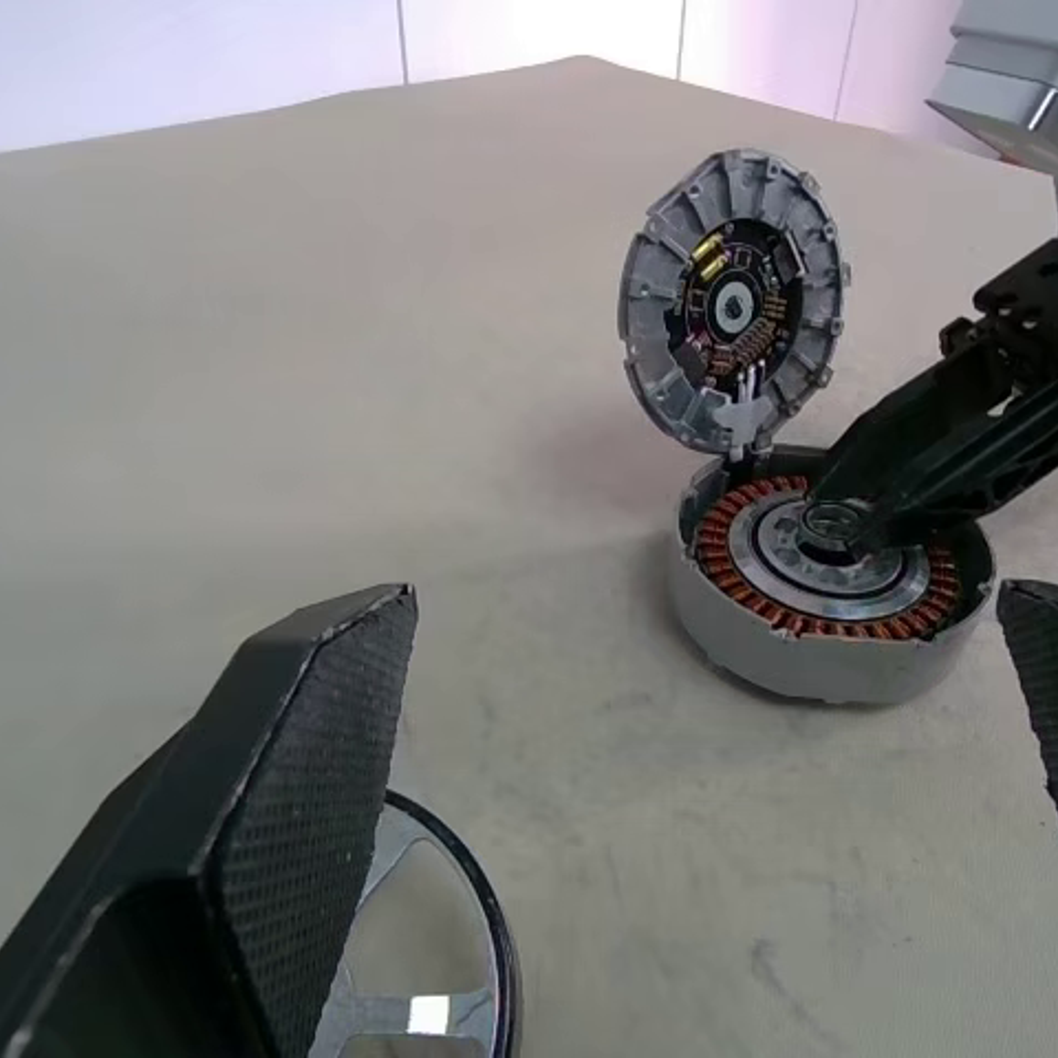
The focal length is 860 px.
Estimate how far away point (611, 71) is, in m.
0.79
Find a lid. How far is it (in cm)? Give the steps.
Location: (735, 276)
Edge pixels: (710, 450), (753, 151)
Span in the image = sqrt((753 - 710)^2 + (450 - 151)^2) = 302 px
True span: about 8.4 cm
Distance = focal length * true span / span in the image = 860 * 8.4 / 302 = 23.9 cm
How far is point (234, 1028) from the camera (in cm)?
6.2
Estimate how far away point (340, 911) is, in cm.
7.8
